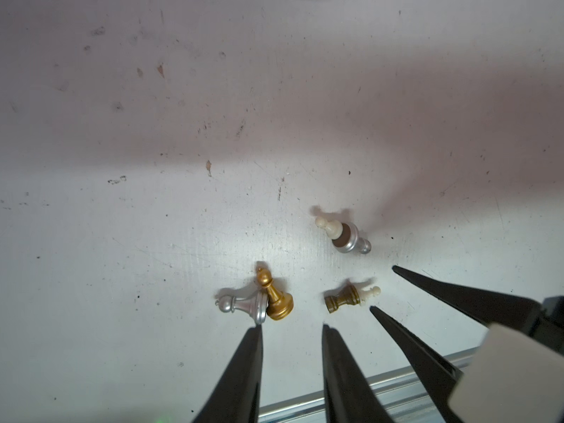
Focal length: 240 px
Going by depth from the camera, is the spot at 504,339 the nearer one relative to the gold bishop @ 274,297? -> yes
